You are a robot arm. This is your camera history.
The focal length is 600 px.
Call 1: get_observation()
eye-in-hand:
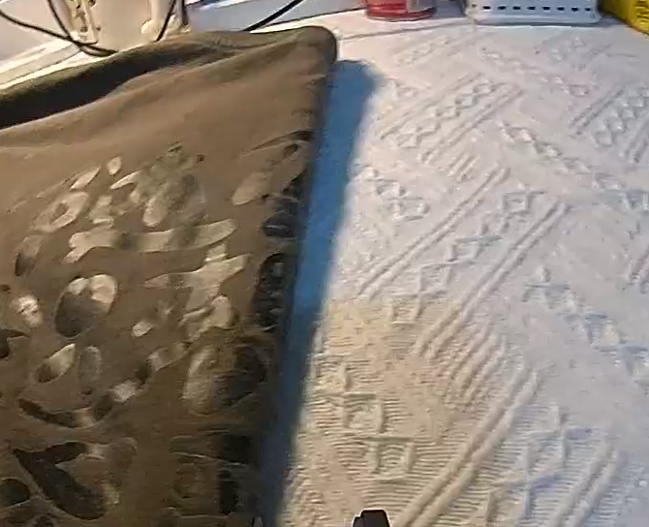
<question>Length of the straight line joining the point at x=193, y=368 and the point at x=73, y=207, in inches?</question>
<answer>5 inches</answer>
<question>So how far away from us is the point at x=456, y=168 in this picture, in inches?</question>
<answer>10 inches</answer>
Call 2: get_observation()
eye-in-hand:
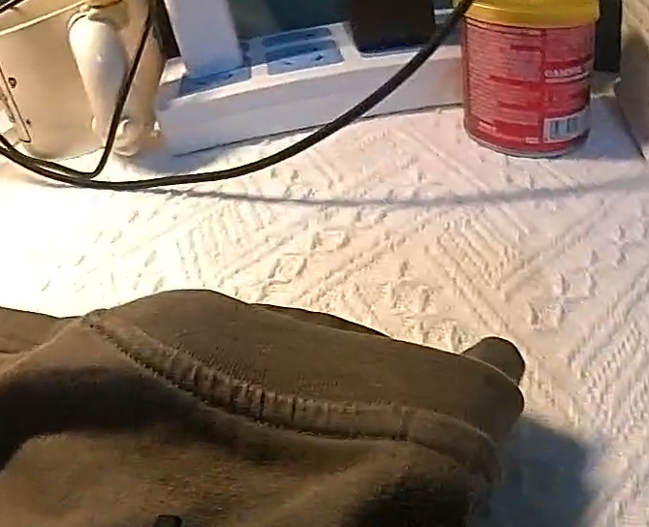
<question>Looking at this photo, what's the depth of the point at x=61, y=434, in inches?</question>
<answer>5 inches</answer>
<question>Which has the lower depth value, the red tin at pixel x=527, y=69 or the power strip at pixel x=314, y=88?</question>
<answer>The red tin</answer>
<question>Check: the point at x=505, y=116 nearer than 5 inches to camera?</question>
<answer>Nope</answer>
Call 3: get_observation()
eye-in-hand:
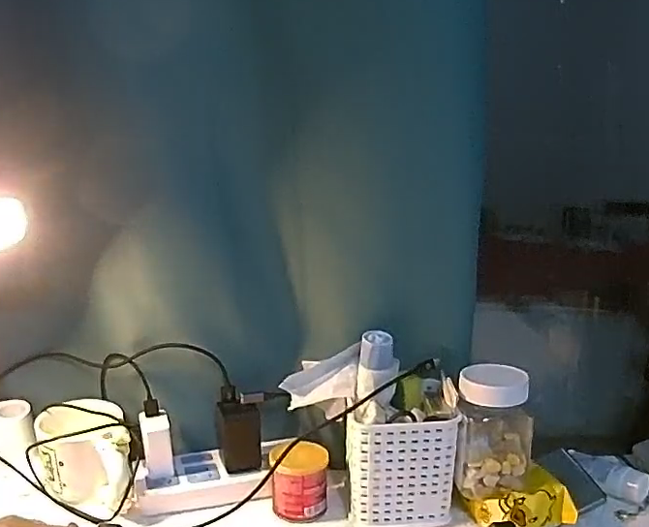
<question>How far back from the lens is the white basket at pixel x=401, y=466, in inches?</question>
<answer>20 inches</answer>
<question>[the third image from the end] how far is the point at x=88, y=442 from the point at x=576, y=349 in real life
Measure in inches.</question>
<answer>5 inches</answer>
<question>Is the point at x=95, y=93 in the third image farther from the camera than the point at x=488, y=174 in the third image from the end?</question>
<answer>Yep</answer>
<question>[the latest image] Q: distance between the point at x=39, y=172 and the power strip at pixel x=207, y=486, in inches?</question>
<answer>14 inches</answer>
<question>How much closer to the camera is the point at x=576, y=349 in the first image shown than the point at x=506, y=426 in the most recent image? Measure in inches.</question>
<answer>13 inches</answer>
